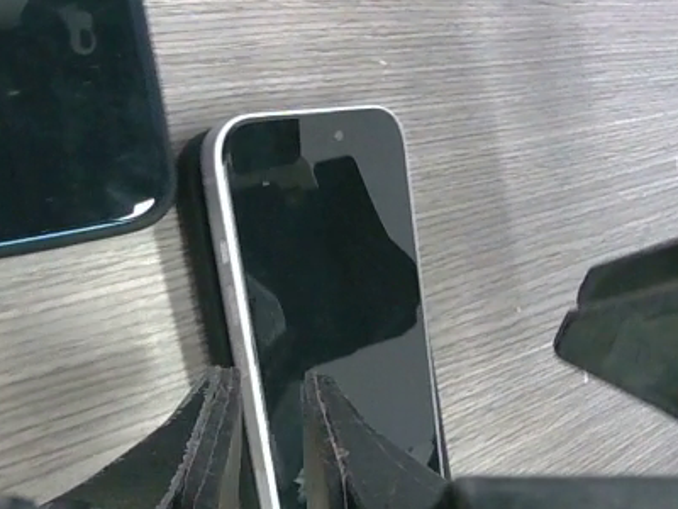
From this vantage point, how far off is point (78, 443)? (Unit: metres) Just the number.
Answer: 0.164
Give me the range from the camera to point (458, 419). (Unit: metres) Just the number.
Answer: 0.249
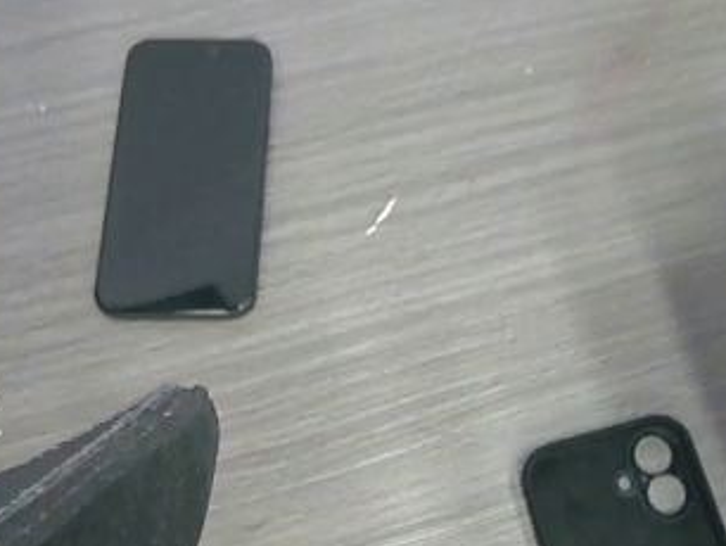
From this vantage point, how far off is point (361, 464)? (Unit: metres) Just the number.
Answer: 0.397
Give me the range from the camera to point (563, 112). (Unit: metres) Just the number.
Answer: 0.463
